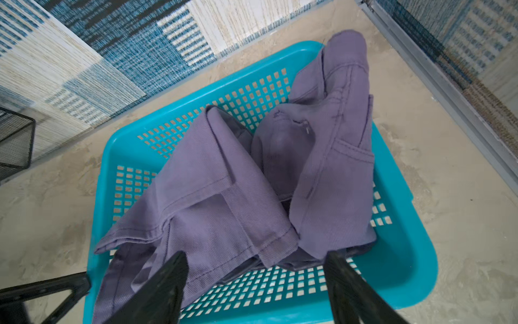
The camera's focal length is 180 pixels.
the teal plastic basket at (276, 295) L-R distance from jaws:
1.8 centimeters right
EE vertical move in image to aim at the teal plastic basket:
down
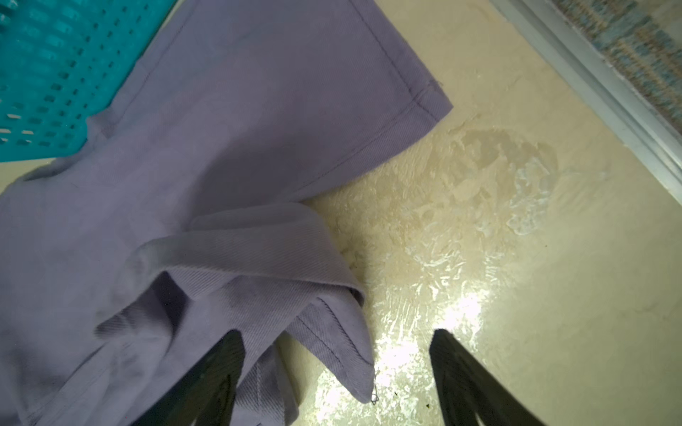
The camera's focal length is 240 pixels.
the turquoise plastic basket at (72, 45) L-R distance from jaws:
19.1 centimeters left
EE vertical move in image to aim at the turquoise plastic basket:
up
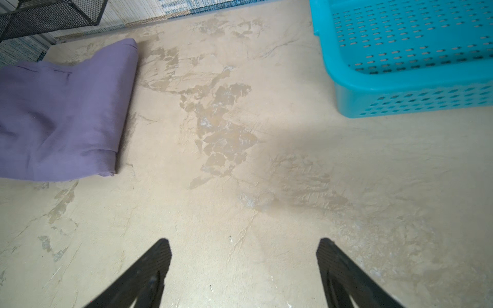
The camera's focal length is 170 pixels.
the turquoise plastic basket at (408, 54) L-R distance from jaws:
21.5 centimeters right
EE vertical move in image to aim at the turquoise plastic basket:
up
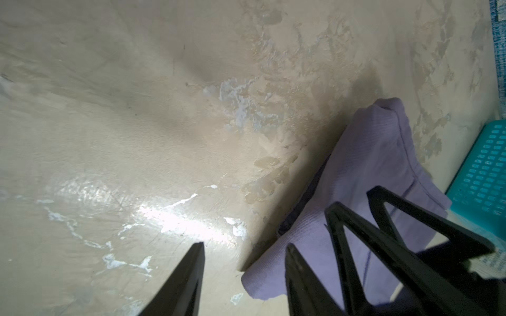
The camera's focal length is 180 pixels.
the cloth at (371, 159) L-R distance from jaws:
12.8 centimeters right
